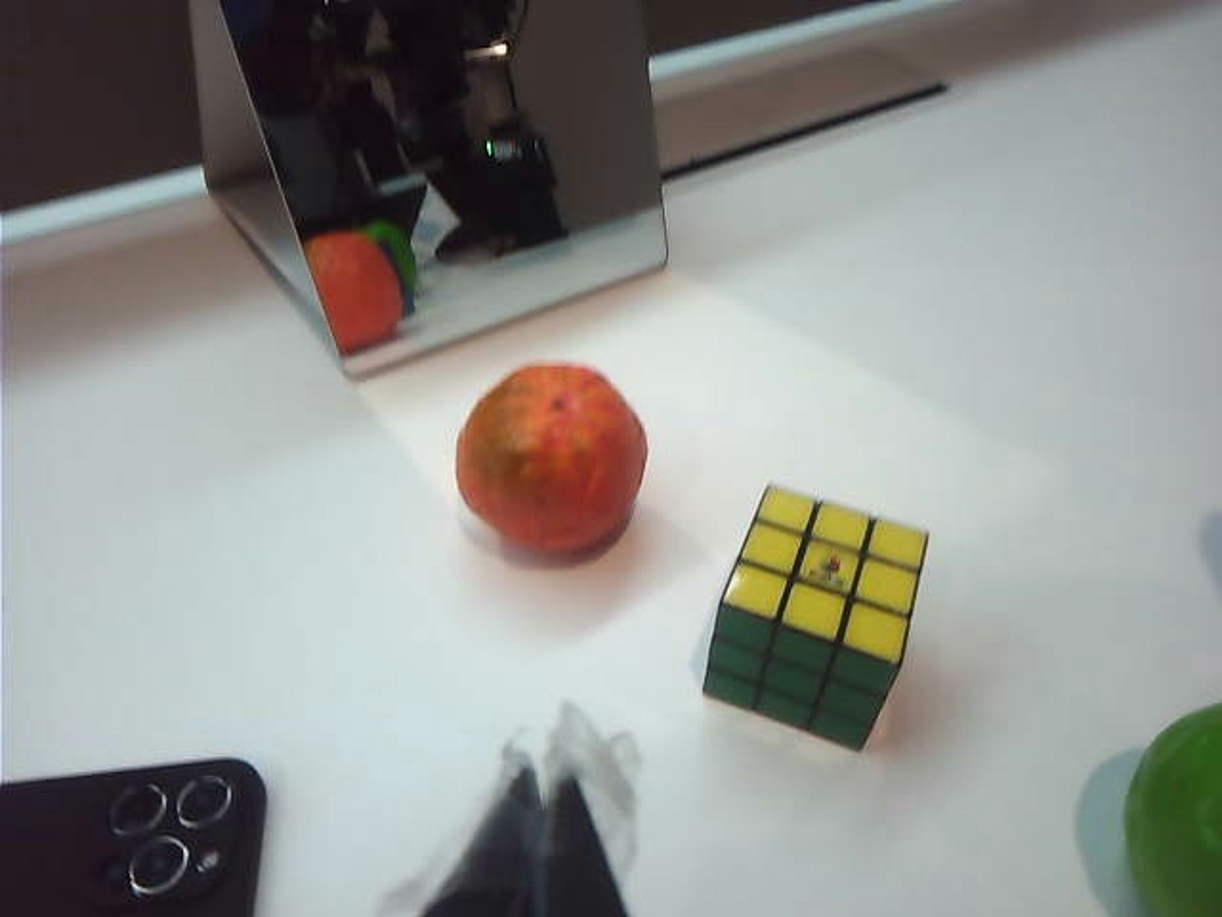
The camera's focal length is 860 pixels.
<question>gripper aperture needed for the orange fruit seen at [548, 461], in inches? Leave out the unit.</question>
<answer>2.8</answer>
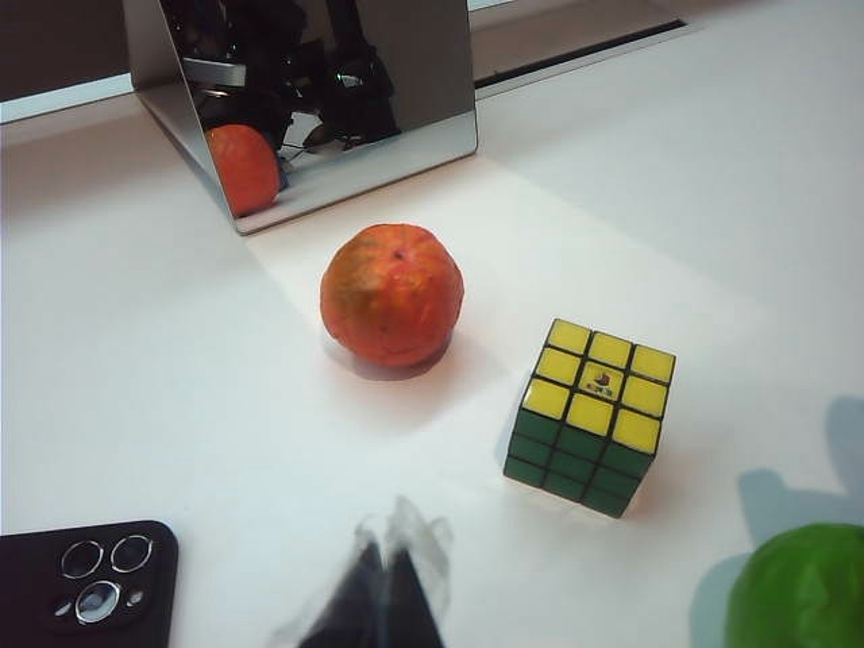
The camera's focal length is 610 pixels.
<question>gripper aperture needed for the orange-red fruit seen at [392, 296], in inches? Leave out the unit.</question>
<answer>2.8</answer>
